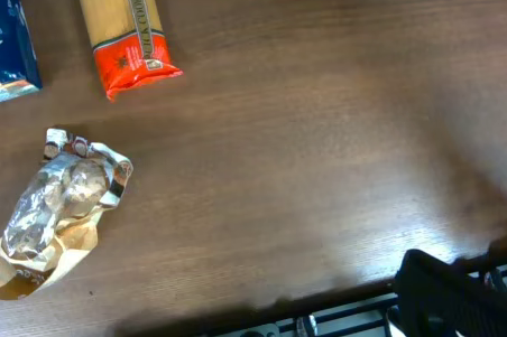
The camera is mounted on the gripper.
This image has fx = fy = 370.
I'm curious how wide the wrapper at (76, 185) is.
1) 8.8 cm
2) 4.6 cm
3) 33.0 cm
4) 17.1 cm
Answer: 1) 8.8 cm
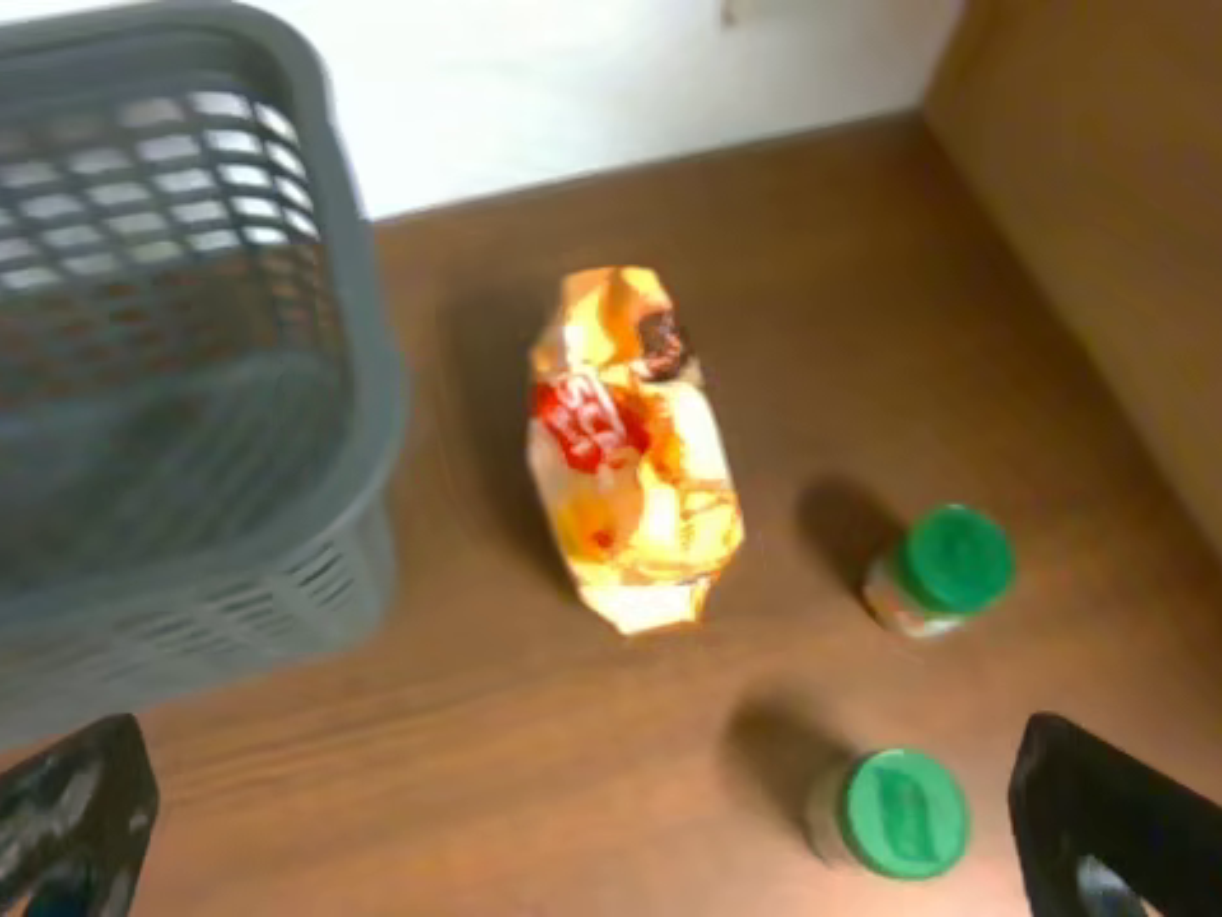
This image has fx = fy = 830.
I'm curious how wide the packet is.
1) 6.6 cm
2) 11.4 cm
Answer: 2) 11.4 cm
